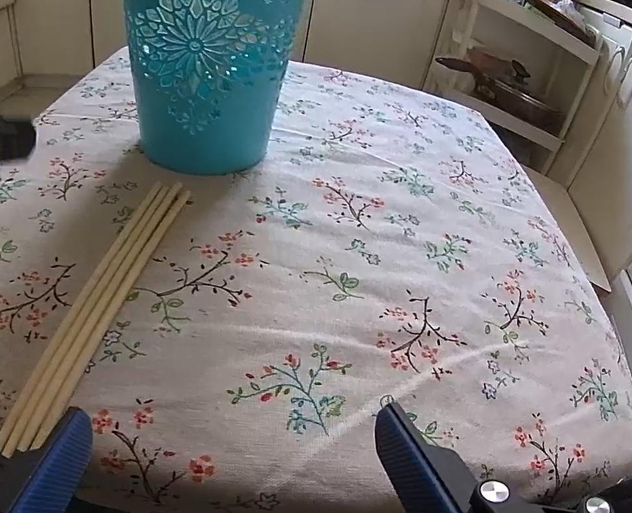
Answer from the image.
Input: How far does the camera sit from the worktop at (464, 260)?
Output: 27.1 centimetres.
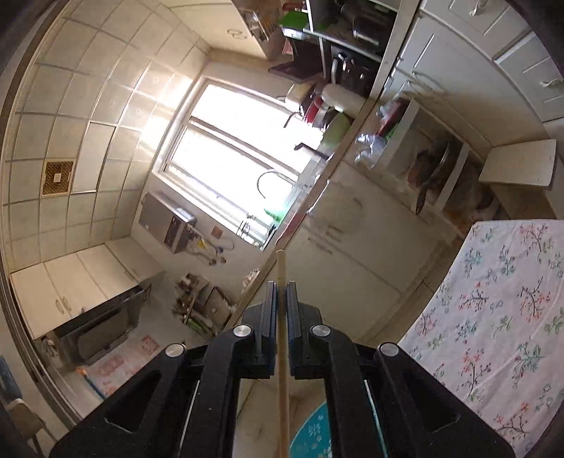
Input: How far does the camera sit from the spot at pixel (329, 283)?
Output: 106.4 centimetres.
